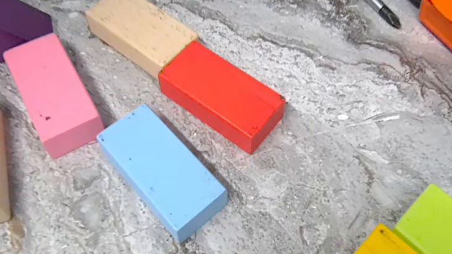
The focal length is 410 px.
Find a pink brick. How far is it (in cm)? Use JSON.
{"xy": [62, 110], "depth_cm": 19.7}
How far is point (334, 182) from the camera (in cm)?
20.3
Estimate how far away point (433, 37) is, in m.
0.251
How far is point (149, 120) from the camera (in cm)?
19.7
